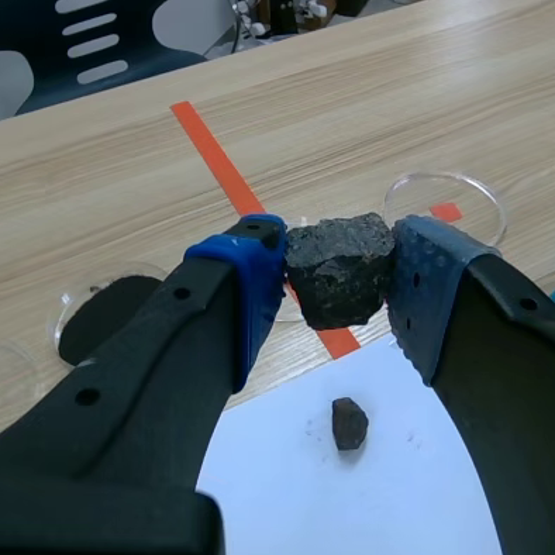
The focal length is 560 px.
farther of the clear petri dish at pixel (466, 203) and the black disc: The clear petri dish.
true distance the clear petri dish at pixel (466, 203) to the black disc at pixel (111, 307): 277 mm.
